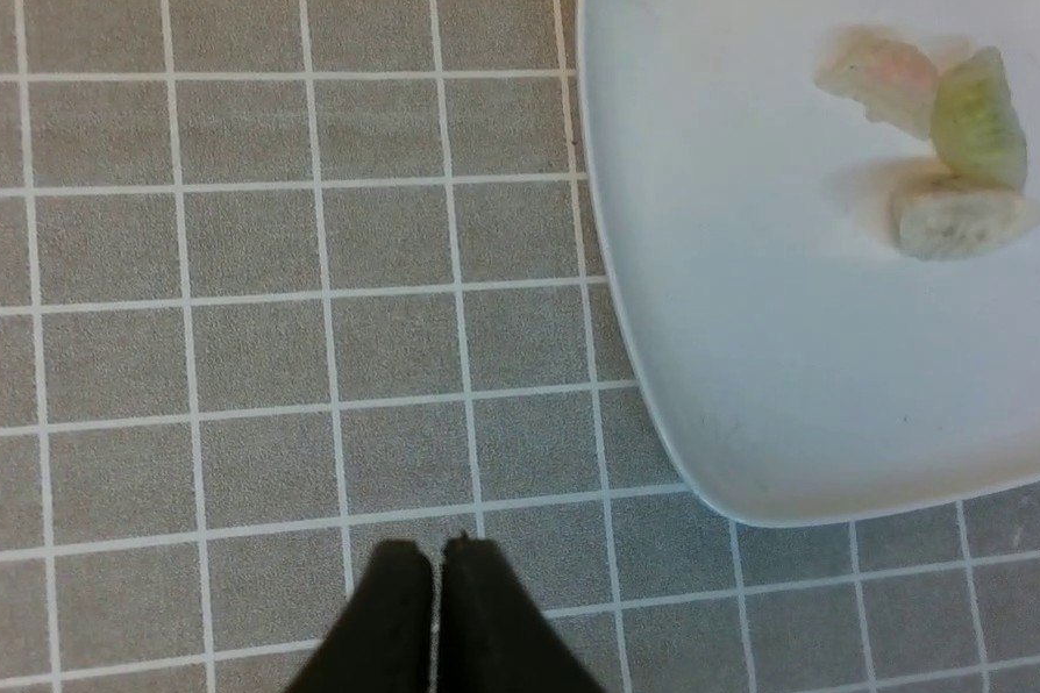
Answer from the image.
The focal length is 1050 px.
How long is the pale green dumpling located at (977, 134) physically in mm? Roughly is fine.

47 mm

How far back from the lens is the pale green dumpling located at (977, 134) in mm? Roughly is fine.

401 mm

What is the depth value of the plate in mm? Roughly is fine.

401 mm

